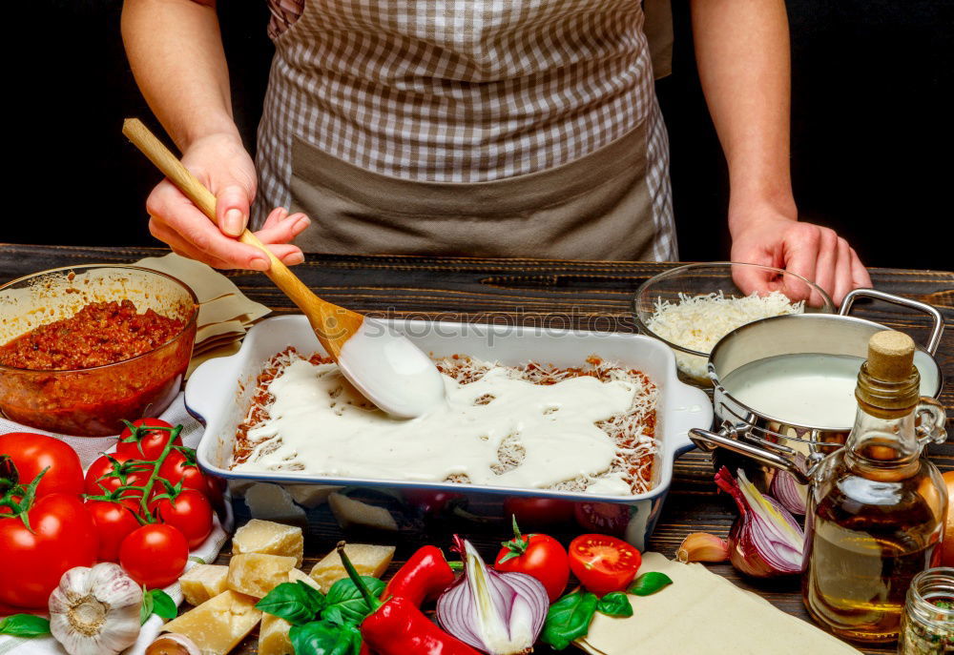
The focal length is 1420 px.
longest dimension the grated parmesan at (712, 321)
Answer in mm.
115mm.

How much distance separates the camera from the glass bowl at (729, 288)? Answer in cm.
113.8cm.

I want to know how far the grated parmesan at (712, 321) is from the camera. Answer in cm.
107.4cm.

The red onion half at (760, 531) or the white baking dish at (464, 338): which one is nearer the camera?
The red onion half.

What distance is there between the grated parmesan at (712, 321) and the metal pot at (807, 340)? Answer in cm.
12.9cm.

